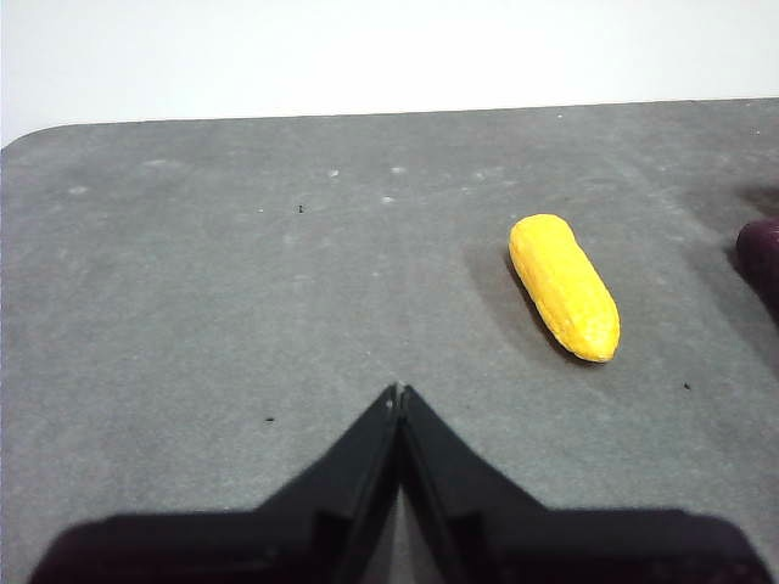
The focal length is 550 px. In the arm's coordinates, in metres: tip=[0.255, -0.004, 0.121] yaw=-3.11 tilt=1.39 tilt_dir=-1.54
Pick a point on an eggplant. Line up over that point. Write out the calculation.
Eggplant: at (758, 237)
Spot straight below the gripper: below the image
Offset right in the image ≈ 0.238 m
Offset up in the image ≈ 0.232 m
Image right, in the arm's axes = (cos(yaw), sin(yaw)) = (cos(-3.11), sin(-3.11)) = (-1.000, -0.032)
Image up, in the arm's axes = (-sin(yaw), cos(yaw)) = (0.032, -1.000)
Move = offset right × image right + offset up × image up = 0.238 × (-1.000, -0.032) + 0.232 × (0.032, -1.000) = (-0.231, -0.240) m
Target = tip + move = (0.255, -0.004) + (-0.231, -0.240) = (0.024, -0.244) m
Length of the move = √((-0.231)² + (-0.240)²) = 0.333 m
Lined up before moving (within 0.02 m)? 0.333 ≥ 0.02, so no
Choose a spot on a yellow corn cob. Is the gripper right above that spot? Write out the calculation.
Yellow corn cob: at (566, 288)
Spot straight below the gripper: below the image
Offset right in the image ≈ 0.095 m
Offset up in the image ≈ 0.168 m
Image right, in the arm's axes = (cos(yaw), sin(yaw)) = (cos(-3.11), sin(-3.11)) = (-1.000, -0.032)
Image up, in the arm's axes = (-sin(yaw), cos(yaw)) = (0.032, -1.000)
Move = offset right × image right + offset up × image up = 0.095 × (-1.000, -0.032) + 0.168 × (0.032, -1.000) = (-0.090, -0.171) m
Target = tip + move = (0.255, -0.004) + (-0.090, -0.171) = (0.165, -0.175) m
Length of the move = √((-0.090)² + (-0.171)²) = 0.193 m
Lined up (within 0.02 m)? 0.193 ≥ 0.02, so no
